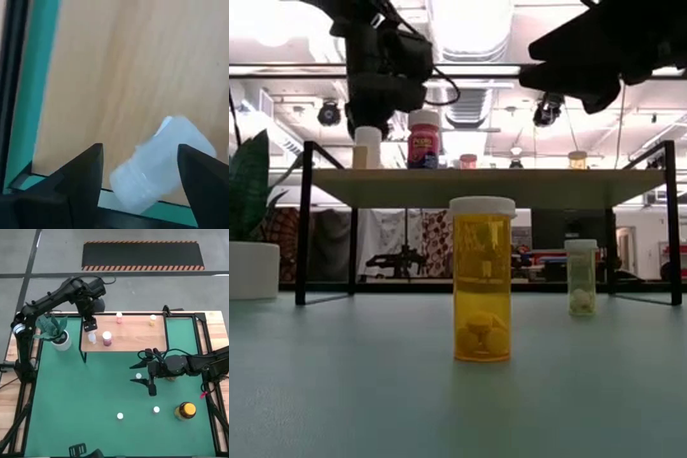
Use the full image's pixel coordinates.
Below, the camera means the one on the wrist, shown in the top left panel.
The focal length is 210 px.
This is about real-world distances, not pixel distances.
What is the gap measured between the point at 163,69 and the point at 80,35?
0.057m

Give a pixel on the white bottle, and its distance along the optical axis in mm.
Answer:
(159, 165), 137 mm

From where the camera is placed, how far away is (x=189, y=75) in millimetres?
136

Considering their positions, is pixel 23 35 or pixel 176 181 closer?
pixel 176 181

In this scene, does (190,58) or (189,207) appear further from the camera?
(189,207)

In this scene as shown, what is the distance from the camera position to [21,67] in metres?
0.276

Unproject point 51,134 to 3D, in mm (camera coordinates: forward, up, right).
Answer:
(147, -14, -44)

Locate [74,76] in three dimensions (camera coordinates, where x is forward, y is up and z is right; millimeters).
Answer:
(137, 25, -26)

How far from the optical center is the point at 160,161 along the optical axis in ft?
0.450

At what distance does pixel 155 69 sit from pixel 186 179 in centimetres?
7.4

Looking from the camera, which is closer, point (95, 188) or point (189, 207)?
point (95, 188)

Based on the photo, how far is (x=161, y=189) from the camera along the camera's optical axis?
0.138 m

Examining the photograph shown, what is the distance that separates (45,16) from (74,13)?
0.155 m

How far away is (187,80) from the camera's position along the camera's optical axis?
137mm

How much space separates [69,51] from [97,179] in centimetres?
8.5

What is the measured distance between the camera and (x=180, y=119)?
142 millimetres

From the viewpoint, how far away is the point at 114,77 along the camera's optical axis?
0.451ft

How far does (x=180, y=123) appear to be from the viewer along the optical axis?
141 millimetres
